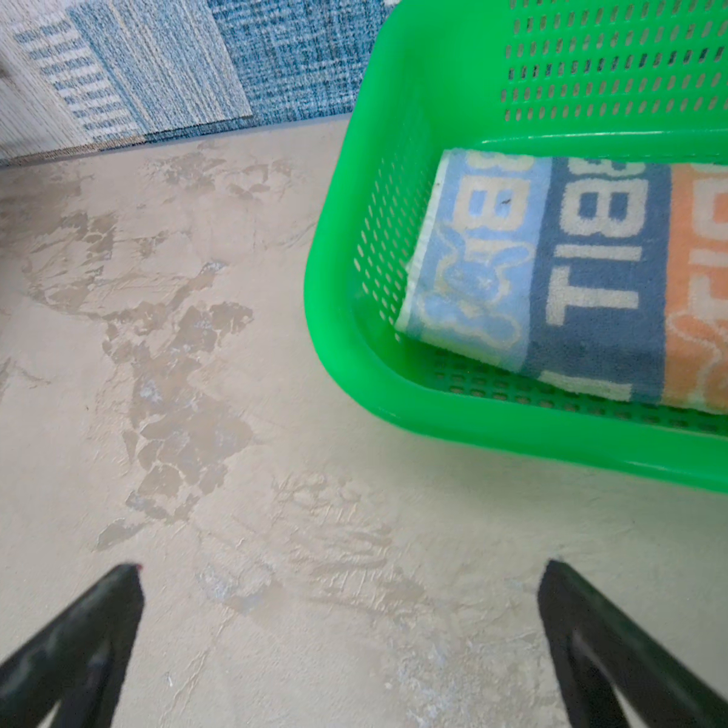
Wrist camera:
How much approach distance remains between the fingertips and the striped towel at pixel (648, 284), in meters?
0.140 meters
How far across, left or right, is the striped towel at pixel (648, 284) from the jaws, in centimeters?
16.0 centimeters right
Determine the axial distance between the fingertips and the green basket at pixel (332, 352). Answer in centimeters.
8.0 centimeters
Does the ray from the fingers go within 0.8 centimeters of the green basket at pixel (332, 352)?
no
